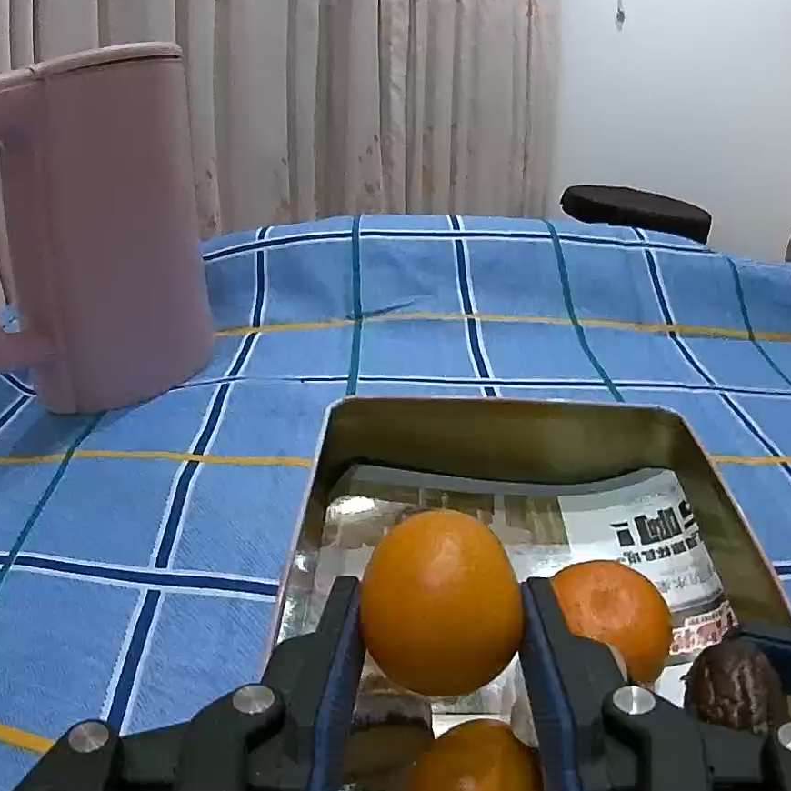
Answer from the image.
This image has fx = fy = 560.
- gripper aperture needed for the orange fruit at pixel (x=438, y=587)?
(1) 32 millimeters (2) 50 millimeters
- 1
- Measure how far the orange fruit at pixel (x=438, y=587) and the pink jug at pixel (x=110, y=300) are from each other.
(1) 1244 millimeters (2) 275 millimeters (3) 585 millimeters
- 2
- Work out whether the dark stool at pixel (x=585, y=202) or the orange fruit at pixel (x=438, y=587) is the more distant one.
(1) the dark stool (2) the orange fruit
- 1
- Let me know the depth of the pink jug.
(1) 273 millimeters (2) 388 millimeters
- 1
